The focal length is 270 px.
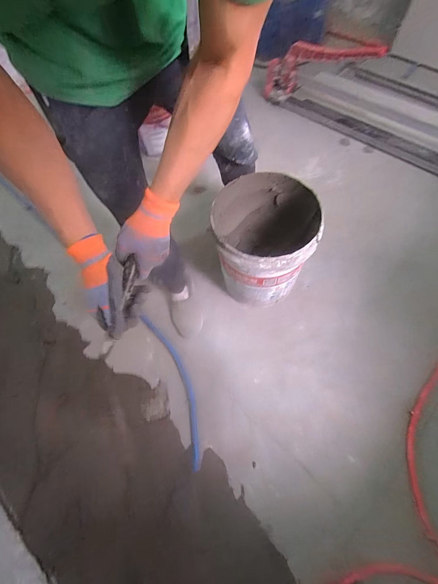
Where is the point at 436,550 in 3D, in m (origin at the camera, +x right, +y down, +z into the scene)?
(0.520, 0.617, 0.649)

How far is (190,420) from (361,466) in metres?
0.49

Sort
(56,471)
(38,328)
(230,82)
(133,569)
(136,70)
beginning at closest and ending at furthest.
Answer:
(230,82)
(136,70)
(133,569)
(56,471)
(38,328)

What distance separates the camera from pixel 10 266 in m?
1.14

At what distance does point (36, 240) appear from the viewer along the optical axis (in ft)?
3.88

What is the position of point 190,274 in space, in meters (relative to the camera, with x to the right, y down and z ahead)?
(-0.109, -0.067, 1.033)

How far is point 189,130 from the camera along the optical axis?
1.192ft

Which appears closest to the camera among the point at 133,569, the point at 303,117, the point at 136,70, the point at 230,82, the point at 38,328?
the point at 230,82

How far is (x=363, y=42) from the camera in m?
1.52

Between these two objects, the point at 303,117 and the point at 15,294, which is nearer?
the point at 15,294

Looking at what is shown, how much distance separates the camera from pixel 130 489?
77.4 cm

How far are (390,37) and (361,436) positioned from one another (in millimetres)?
1979

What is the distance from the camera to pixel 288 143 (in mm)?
1338

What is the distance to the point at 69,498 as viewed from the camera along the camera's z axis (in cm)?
76.3

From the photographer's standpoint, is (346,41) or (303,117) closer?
(303,117)

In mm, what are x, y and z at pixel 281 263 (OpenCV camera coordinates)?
(158, -72, 683)

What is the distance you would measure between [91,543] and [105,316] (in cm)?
71.3

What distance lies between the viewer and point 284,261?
0.68 m

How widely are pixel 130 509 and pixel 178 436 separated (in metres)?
0.21

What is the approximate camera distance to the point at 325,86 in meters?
1.36

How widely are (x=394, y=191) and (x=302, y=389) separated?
3.203ft

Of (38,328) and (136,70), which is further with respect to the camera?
(38,328)

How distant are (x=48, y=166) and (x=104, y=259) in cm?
13.6
